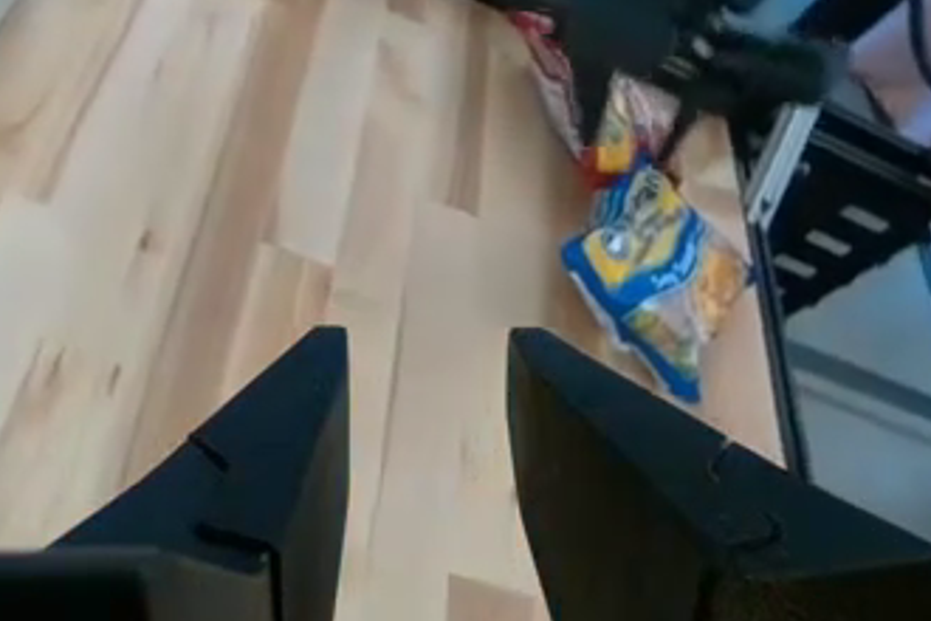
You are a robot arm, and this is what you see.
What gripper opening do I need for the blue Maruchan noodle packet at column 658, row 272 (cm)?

10.4cm

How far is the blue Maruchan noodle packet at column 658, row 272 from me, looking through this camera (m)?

0.560m

